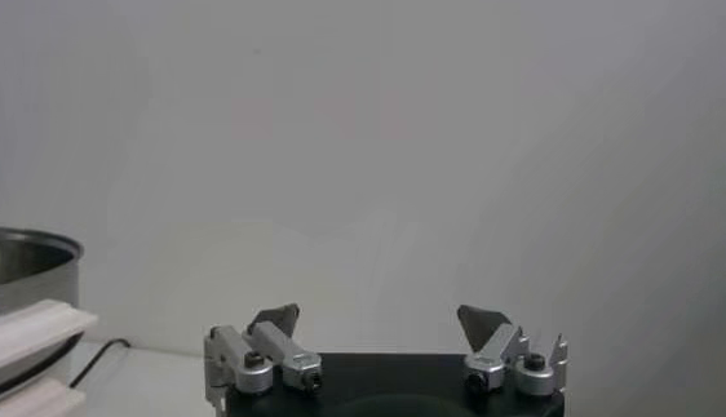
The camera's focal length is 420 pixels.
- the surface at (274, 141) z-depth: 60.5 centimeters
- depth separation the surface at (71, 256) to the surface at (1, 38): 26.6 centimeters
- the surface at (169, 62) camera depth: 61.9 centimeters
